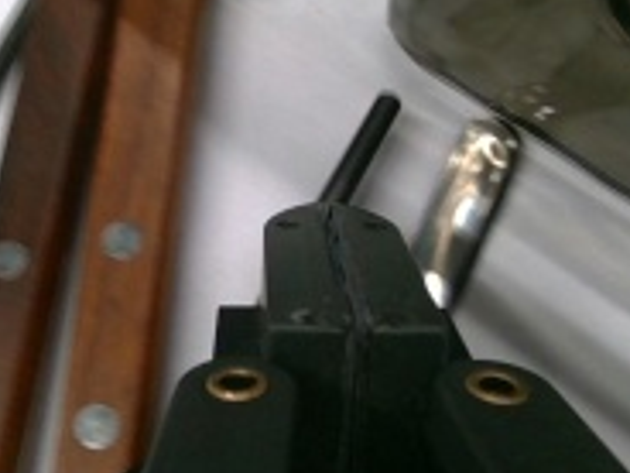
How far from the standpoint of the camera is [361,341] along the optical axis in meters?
0.07

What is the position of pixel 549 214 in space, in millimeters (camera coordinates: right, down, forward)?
(36, -3, 117)

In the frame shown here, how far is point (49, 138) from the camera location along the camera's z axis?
4.65 inches

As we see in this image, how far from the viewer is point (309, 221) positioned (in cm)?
9.4

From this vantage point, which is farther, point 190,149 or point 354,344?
point 190,149

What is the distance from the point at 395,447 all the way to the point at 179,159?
60 mm

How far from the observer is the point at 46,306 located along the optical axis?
109 millimetres

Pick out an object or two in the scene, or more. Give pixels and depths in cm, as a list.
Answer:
- metal handle [460, 200]: 11.9 cm

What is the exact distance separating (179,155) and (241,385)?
5.5 centimetres

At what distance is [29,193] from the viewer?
114 mm

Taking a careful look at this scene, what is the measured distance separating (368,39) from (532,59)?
0.04 metres

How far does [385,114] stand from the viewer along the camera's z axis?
0.12 metres

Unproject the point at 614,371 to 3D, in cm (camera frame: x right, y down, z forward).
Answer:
(4.1, 1.9, 10.7)

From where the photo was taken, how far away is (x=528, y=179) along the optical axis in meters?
0.12

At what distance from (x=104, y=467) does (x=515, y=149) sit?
79 millimetres

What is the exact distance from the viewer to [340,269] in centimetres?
8.3

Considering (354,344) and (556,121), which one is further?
(556,121)

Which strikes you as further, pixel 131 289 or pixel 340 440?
pixel 131 289
